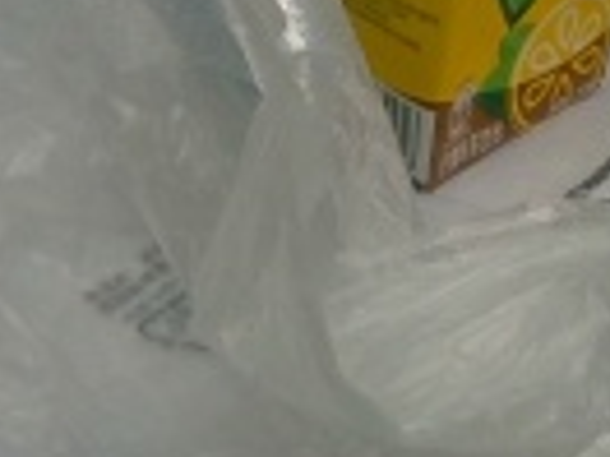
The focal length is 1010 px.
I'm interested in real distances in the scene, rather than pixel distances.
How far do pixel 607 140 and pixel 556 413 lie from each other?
0.157m

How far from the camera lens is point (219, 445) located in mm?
175

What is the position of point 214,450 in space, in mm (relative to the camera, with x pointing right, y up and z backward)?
(-15, -38, -174)

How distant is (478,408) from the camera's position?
0.298 ft

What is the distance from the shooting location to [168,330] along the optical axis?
19.2cm

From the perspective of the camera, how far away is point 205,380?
0.184m

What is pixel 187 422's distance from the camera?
0.178 meters

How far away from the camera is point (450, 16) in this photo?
7.57 inches

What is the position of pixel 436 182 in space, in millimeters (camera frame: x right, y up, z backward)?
(30, 10, -222)

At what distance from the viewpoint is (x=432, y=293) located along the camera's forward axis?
99 millimetres

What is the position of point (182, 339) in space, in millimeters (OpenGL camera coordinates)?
(-22, -21, -191)

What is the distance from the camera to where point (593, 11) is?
9.00 inches

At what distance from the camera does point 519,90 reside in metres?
0.225
